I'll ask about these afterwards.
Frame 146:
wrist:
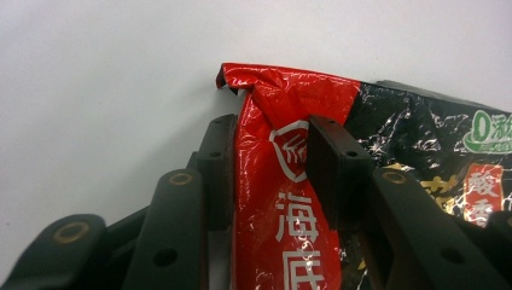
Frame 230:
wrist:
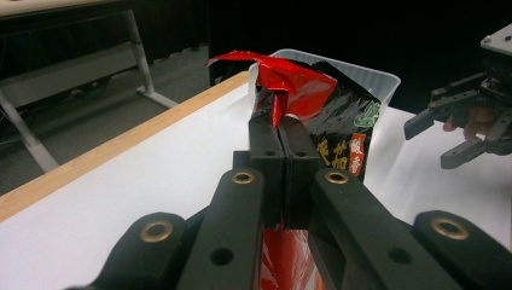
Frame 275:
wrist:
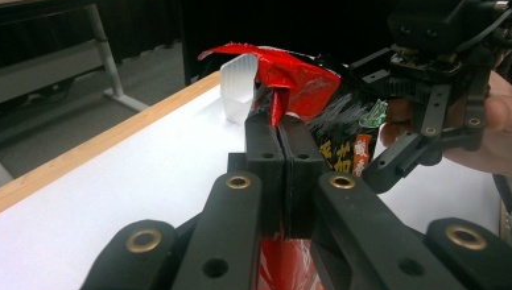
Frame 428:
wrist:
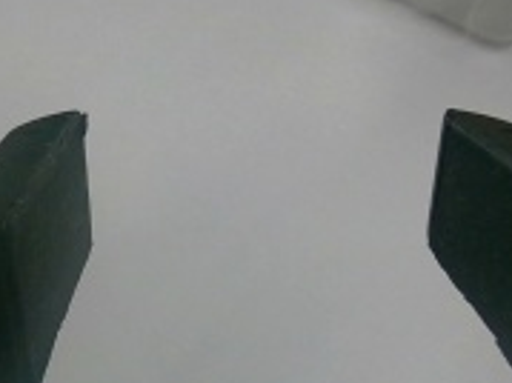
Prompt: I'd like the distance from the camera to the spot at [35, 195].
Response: 7.7 cm.

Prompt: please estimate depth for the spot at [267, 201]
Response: 31.4 cm.

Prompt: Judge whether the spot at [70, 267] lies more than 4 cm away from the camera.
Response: Yes.

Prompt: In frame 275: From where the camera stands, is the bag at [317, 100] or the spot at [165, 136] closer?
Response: The bag at [317, 100].

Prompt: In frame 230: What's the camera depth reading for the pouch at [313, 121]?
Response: 12.8 cm.

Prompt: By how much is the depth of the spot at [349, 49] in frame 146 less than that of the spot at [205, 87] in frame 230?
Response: 186.8 cm.

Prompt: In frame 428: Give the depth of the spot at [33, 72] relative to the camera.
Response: 35.0 cm.

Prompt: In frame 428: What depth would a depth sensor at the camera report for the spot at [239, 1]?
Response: 41.1 cm.

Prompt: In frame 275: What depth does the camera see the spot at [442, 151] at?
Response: 17.5 cm.

